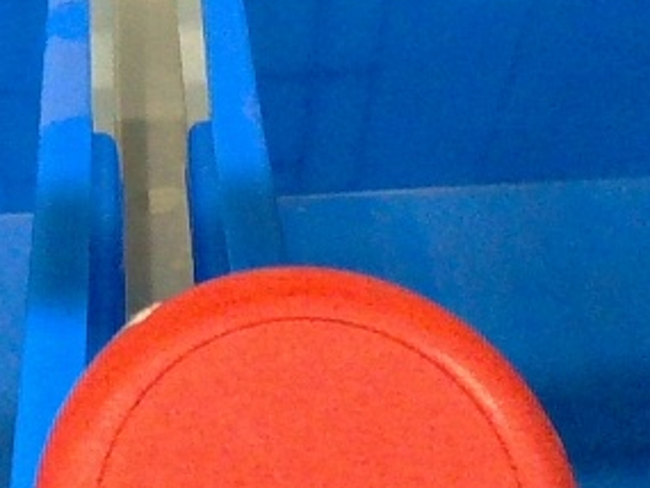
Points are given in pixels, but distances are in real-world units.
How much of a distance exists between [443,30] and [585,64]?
0.073 m

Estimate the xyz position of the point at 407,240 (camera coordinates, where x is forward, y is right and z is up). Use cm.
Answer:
(45.7, 3.8, 0.1)

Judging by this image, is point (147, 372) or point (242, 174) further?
point (242, 174)

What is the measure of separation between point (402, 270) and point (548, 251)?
0.242ft

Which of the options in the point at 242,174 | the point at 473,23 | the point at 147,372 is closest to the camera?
the point at 147,372

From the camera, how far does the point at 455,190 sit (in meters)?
0.481

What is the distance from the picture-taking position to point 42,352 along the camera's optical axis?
214 mm

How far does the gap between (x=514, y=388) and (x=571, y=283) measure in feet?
1.312

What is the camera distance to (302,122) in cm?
42.9

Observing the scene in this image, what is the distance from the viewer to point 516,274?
0.455 m

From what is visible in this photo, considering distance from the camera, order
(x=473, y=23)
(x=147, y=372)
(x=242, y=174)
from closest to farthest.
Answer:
(x=147, y=372)
(x=242, y=174)
(x=473, y=23)

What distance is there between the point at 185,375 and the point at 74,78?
0.786 ft

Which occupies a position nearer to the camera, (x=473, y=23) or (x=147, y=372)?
(x=147, y=372)

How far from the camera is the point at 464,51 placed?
0.416 m

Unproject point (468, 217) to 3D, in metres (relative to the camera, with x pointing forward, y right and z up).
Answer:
(0.472, 0.069, 0.013)

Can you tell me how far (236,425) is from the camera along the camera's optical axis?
6.4 centimetres

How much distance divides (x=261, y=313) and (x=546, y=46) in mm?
382

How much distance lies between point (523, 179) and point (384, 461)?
0.436 meters

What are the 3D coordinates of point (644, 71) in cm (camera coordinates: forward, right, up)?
(44.8, 14.4, 7.9)

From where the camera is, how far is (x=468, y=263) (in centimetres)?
45.4

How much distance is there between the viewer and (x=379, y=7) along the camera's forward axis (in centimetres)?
39.1

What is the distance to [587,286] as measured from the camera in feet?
1.496
